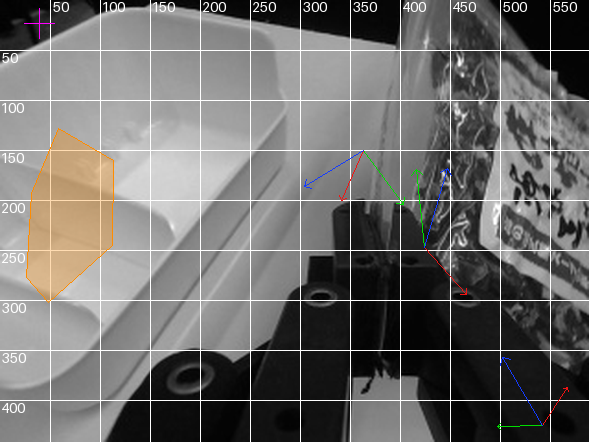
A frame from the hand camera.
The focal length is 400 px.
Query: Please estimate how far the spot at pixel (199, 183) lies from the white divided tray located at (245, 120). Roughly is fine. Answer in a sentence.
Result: The segment joining the spot at pixel (199, 183) and the white divided tray located at (245, 120) has a length of 0.06 m.
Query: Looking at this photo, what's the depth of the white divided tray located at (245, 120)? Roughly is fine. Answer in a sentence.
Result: Along the camera's viewing axis, the white divided tray located at (245, 120) is 0.32 m out.
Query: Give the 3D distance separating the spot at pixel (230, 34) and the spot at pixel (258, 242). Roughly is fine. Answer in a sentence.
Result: Going straight from the spot at pixel (230, 34) to the spot at pixel (258, 242) covers 0.14 m.
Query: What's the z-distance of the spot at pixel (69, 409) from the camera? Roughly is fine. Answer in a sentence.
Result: The spot at pixel (69, 409) lies at roughly 0.19 m from the camera.
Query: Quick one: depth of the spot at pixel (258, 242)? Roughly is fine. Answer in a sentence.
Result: In camera coordinates, the spot at pixel (258, 242) has a depth of 0.26 m.
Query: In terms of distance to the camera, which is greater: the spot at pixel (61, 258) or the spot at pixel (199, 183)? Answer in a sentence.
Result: Between the spot at pixel (61, 258) and the spot at pixel (199, 183), the object deeper in the scene is the spot at pixel (199, 183).
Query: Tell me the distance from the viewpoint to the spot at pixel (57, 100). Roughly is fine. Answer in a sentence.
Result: The depth of the spot at pixel (57, 100) is 0.27 m.
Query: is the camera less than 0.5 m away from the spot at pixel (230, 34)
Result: yes
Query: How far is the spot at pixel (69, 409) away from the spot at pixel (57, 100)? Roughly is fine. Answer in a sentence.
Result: The spot at pixel (69, 409) and the spot at pixel (57, 100) sit about 0.19 m from each other.
